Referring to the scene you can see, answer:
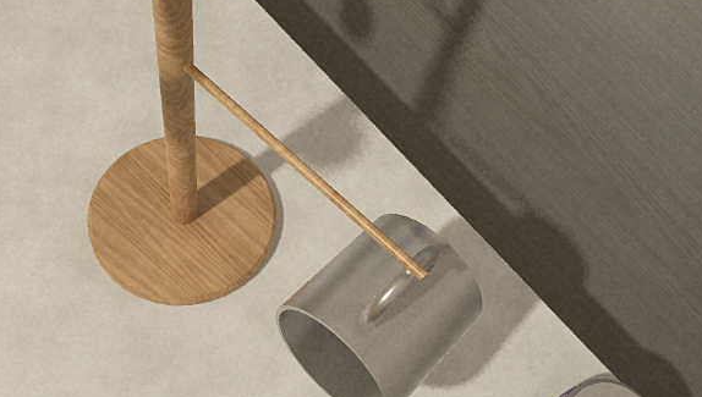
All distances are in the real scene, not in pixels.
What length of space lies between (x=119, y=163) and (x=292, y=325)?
230mm

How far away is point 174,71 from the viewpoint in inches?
17.08

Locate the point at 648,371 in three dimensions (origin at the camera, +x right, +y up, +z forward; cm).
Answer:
(32.9, -19.2, 86.5)

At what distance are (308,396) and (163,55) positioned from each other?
0.954 ft

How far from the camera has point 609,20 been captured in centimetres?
61.6

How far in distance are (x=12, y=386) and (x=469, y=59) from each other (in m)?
0.489

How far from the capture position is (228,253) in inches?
24.46

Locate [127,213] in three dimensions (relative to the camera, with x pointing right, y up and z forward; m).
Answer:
(-0.169, -0.011, 0.622)

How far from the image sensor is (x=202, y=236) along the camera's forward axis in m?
0.624

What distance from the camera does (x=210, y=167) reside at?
64.9cm

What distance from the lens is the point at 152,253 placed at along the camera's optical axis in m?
0.612

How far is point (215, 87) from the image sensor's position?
0.429 metres

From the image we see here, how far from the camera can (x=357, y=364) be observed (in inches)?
20.10

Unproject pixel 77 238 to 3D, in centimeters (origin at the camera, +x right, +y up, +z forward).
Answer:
(-20.6, -3.0, 62.3)

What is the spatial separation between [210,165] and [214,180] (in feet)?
0.044

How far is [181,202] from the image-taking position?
58.7 centimetres
